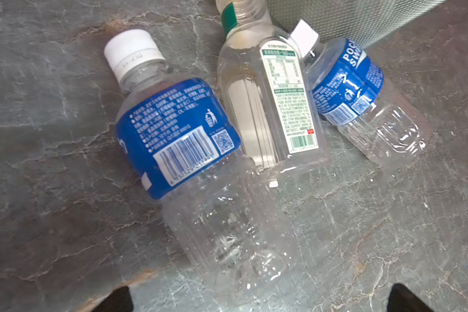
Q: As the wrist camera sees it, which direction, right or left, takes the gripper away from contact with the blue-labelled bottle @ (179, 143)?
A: right
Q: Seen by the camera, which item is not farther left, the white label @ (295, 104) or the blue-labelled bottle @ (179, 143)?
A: the white label
